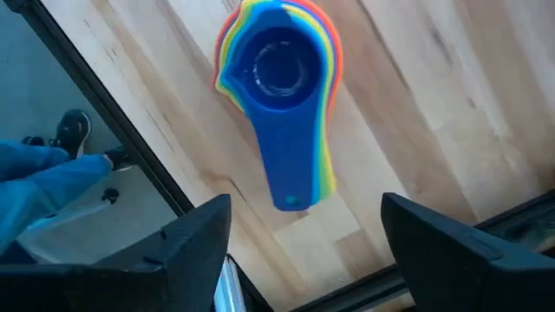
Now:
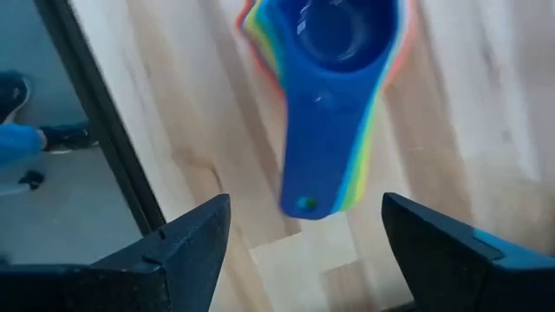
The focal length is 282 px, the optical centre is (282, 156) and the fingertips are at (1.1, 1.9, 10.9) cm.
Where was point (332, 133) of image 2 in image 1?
[295, 150]
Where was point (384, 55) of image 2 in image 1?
[318, 88]
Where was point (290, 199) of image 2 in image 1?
[280, 199]
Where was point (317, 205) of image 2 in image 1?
[301, 200]
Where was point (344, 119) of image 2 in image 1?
[300, 138]
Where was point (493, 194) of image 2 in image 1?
[469, 154]
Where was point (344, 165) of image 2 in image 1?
[311, 170]
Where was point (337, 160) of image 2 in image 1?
[305, 167]
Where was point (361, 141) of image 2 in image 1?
[319, 150]
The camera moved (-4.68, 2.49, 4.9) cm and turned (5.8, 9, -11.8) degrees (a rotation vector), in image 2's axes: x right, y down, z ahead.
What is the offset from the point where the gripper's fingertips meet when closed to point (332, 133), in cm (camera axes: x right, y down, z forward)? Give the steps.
Same point in image 1: (295, 150)
Lens distortion: small
Without the rotation = (295, 150) rotated by (-5.8, -9, 11.8) degrees = (249, 177)
Parallax in x = 249 - 332 = -83 px
Pixels from centre = 249 - 282 = -33 px
Depth = (focal length * move right - pixels from centre * move ahead) / parallax = (282 * (-4.68) - (-33) * 4.9) / (-83) = (-1319.76 - (-161.7)) / (-83) = -1158.06 / (-83) = 14.0 cm
Right of the camera = (x - centre x) * depth / focal length = (332 - 282) * 14.0 / 282 = 2.5 cm
Down from the camera = (y - centre y) * depth / focal length = (133 - 156) * 14.0 / 282 = -1.1 cm
From the fingertips = (right, down, depth) - fingertips = (2.5, -1.1, 14.0) - (1.1, 1.9, 10.9) = (1.4, -3.0, 3.1) cm
Between the fingers? no
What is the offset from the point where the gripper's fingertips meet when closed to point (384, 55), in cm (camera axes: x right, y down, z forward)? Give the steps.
Same point in image 1: (318, 88)
Lens distortion: small
Without the rotation = (318, 88) rotated by (-5.8, -9, 11.8) degrees = (283, 122)
Parallax in x = 283 - 384 = -101 px
Pixels from centre = 283 - 282 = 1 px
Depth = (focal length * move right - pixels from centre * move ahead) / parallax = (282 * (-4.68) - 1 * 4.9) / (-101) = (-1319.76 - 4.9) / (-101) = -1324.66 / (-101) = 13.1 cm
Right of the camera = (x - centre x) * depth / focal length = (384 - 282) * 13.1 / 282 = 4.7 cm
Down from the camera = (y - centre y) * depth / focal length = (55 - 156) * 13.1 / 282 = -4.7 cm
From the fingertips = (right, down, depth) - fingertips = (4.7, -4.7, 13.1) - (1.1, 1.9, 10.9) = (3.6, -6.6, 2.2) cm
Between the fingers? no
